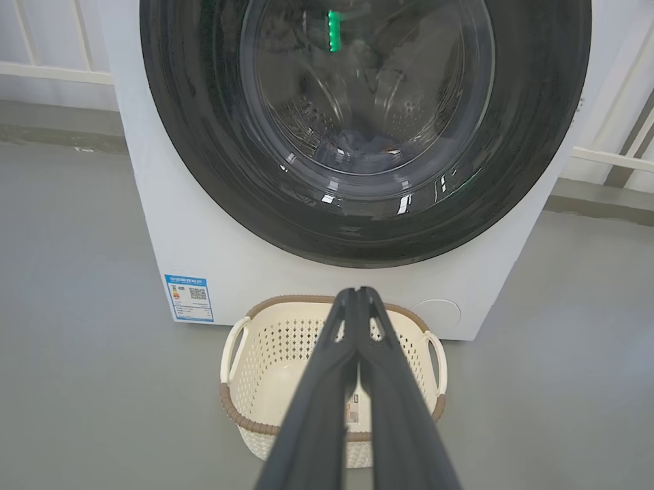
Relative to the camera, is the point at (377, 84) nearer than the point at (589, 19)?
A) No
B) Yes
A

Could you check which is nearer to the camera, the point at (459, 39) or the point at (552, 351)?
A) the point at (552, 351)
B) the point at (459, 39)
B

From where the camera stands, is the point at (507, 231) or the point at (551, 76) closer?
A) the point at (551, 76)
B) the point at (507, 231)
A

What's the camera depth reading for the point at (79, 104)?
A) 1.196m
B) 0.548m
A

